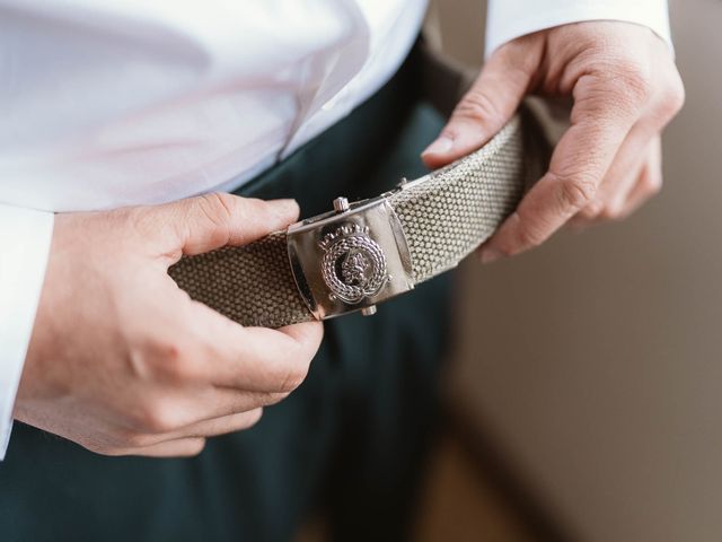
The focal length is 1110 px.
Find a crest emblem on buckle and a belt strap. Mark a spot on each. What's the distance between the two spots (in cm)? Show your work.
Crest emblem on buckle: pixel (352, 263), depth ≈ 48.7 cm
Belt strap: pixel (362, 241), depth ≈ 48.5 cm
Gap across the image ≈ 1.1 cm
Depth gap = 48.7 - 48.5 = 0.2 cm
Total distance = √(gap across the image² + depth gap²) = √(1.1² + 0.2²) = 1.1 cm
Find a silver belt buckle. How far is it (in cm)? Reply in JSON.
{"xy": [350, 258], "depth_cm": 48.6}
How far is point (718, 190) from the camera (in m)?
0.643
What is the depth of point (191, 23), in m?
0.455
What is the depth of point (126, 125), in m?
0.481
